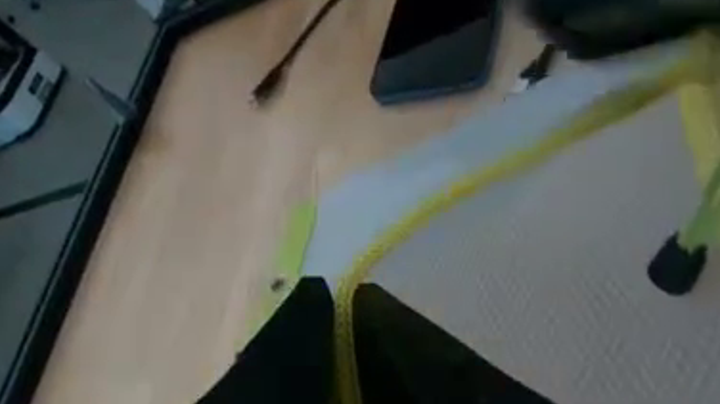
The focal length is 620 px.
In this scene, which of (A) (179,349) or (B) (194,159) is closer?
(A) (179,349)

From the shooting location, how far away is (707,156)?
0.274 meters

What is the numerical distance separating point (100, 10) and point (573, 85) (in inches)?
153.66

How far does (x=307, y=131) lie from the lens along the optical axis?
0.426 metres

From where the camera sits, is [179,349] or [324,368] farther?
[179,349]

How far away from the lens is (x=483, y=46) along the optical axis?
0.371m

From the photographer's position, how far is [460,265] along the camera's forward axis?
0.302 metres

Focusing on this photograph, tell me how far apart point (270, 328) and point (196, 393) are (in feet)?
0.964

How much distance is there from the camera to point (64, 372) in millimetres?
423

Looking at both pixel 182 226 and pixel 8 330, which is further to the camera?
pixel 8 330

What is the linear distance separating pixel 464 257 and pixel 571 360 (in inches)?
2.66

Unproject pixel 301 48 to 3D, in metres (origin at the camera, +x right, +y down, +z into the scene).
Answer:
(-0.048, -0.121, 0.487)

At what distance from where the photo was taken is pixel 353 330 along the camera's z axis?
87mm

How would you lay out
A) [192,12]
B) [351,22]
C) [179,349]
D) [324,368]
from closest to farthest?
[324,368], [179,349], [351,22], [192,12]

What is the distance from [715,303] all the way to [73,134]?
3.067 metres

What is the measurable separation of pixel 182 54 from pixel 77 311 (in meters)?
0.275

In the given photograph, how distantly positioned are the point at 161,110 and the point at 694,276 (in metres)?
0.450

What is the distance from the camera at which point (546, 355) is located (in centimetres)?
26.2

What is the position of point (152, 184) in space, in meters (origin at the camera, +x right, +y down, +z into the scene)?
(-0.173, -0.014, 0.496)

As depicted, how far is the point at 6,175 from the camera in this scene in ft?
10.025

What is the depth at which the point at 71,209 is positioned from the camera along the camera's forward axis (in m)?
2.452

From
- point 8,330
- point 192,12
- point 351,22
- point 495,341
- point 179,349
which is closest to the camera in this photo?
point 495,341

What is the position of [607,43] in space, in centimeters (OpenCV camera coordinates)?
(5.4, -3.5, 14.6)
